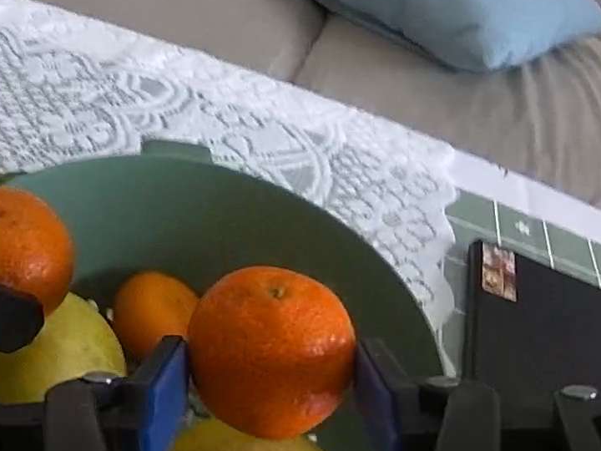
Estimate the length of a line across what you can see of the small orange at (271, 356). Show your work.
Real size: about 4.1 cm
Endpoints: (271, 267), (271, 438)
Size in the image = 438 - 267 = 171 px
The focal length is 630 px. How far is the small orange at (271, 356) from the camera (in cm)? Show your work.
Depth = focal length * real size / size in the image = 630 * 4.1 / 171 = 15.1 cm
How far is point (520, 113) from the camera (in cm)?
64.4
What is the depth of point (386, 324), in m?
0.256
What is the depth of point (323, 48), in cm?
68.0
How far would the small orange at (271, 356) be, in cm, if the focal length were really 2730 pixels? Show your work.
Depth = focal length * real size / size in the image = 2730 * 4.1 / 171 = 65.5 cm
